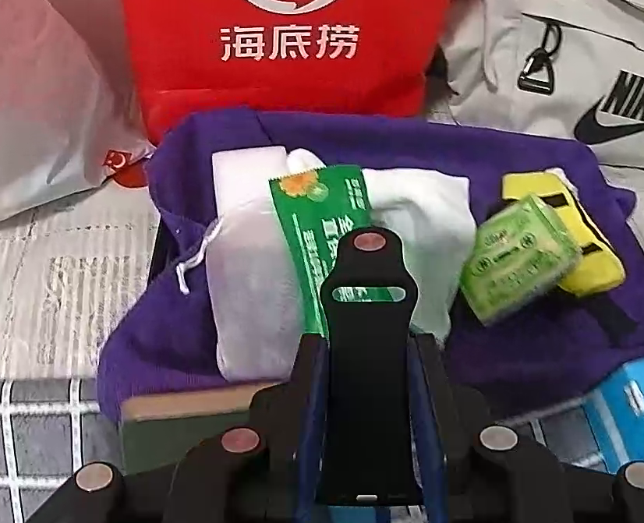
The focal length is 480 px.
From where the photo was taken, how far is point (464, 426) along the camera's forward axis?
0.271 feet

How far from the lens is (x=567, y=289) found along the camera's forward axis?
0.274 metres

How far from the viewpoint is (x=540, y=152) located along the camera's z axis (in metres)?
0.362

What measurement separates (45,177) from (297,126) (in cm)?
18.6

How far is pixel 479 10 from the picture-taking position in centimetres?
34.5

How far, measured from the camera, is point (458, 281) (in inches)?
10.48

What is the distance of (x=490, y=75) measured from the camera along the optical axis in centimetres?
35.9

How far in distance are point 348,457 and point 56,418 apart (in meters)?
0.184

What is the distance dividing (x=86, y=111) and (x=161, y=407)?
0.221 meters

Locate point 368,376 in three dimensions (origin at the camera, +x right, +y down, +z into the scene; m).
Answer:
(0.011, 0.029, 0.119)

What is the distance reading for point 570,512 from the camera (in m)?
0.057

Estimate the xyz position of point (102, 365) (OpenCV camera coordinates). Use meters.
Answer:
(-0.104, 0.050, 0.206)

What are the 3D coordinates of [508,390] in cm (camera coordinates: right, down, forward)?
(9.8, 7.0, 23.6)

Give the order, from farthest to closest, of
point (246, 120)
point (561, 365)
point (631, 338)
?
point (246, 120) > point (631, 338) > point (561, 365)

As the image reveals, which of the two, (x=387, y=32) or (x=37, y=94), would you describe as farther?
(x=387, y=32)

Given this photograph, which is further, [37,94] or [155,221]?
[155,221]

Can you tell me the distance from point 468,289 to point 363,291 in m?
0.147

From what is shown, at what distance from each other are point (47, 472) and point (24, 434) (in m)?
0.024

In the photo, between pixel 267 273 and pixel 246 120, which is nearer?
pixel 267 273

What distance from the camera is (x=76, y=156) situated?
0.972 feet

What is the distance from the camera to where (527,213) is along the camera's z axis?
0.908 ft

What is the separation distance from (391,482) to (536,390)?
0.169 m

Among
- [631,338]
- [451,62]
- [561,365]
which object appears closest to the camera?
[561,365]
